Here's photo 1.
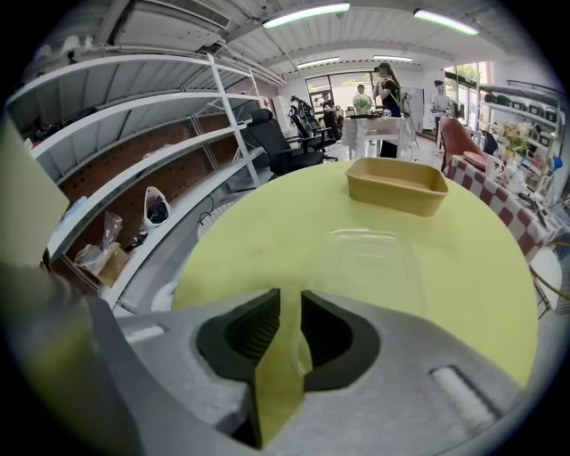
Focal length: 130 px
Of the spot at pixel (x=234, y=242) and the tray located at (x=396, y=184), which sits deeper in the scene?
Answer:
The spot at pixel (x=234, y=242)
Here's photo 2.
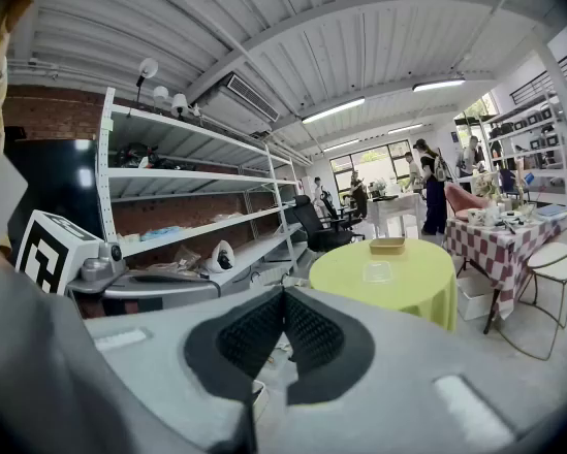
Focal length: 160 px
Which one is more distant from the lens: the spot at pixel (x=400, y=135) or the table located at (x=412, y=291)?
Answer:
The spot at pixel (x=400, y=135)
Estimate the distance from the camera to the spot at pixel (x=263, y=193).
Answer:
3166 mm
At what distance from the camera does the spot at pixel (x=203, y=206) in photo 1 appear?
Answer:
1678 mm
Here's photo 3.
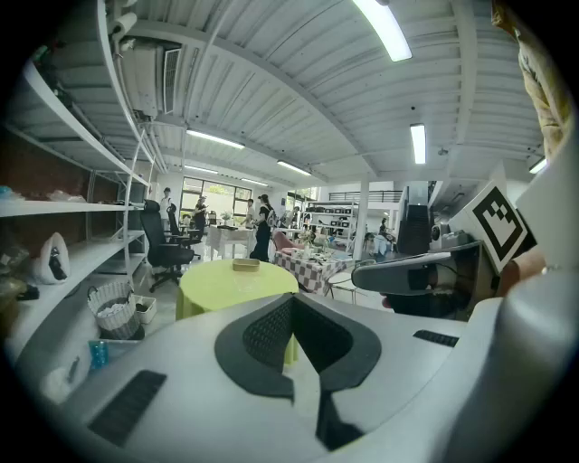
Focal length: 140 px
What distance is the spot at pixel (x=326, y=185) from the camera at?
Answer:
5119 mm
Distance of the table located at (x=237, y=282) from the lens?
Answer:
625 mm
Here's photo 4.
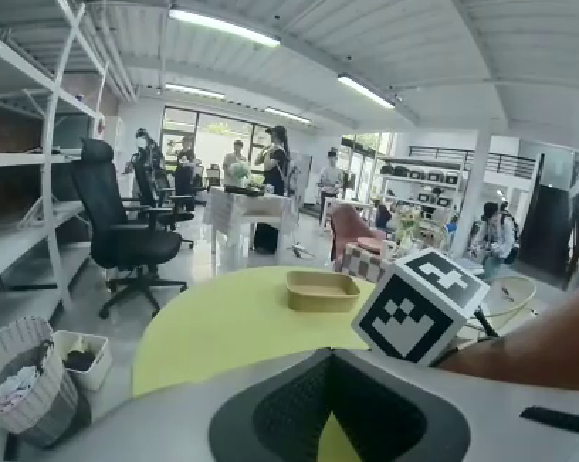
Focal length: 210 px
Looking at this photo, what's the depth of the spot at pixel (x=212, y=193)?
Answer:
2386 mm
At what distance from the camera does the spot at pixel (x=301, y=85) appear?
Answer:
4005 mm
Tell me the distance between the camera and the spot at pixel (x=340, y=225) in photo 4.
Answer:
1738 mm
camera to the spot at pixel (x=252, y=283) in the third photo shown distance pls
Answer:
649 mm
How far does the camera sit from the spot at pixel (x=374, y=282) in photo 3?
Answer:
132 mm
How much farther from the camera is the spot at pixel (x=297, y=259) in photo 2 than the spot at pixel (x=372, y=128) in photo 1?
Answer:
1695 mm
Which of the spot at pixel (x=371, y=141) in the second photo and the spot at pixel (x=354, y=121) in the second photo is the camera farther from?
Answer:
The spot at pixel (x=371, y=141) in the second photo
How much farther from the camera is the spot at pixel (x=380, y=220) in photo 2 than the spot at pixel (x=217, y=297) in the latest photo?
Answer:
1572 mm
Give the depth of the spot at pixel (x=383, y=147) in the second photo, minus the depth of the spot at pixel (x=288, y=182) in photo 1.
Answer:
4540 mm
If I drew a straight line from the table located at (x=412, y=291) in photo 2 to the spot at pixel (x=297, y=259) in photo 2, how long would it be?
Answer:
2545 mm
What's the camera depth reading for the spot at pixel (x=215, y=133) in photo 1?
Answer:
1082 mm
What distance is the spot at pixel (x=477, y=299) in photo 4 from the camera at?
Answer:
109 mm
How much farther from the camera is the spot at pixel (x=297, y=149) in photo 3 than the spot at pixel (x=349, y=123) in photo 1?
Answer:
1829 mm
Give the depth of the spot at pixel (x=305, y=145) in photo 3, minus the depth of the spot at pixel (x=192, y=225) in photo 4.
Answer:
-599 mm
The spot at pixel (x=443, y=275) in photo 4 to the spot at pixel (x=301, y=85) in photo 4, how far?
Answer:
4910 mm
